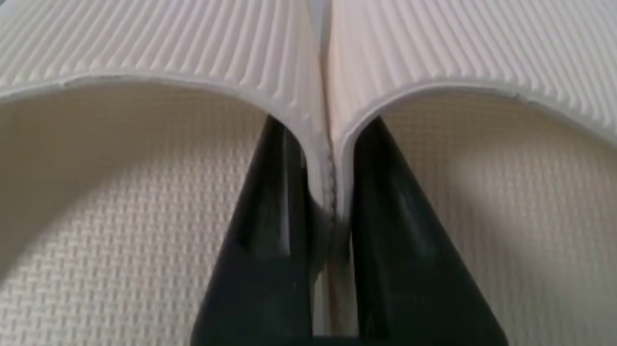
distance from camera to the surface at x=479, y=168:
6.3 inches
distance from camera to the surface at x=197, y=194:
6.9 inches
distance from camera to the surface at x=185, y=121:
7.0 inches
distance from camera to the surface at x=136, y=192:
6.8 inches
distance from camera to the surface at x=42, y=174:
6.2 inches
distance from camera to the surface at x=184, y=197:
6.8 inches
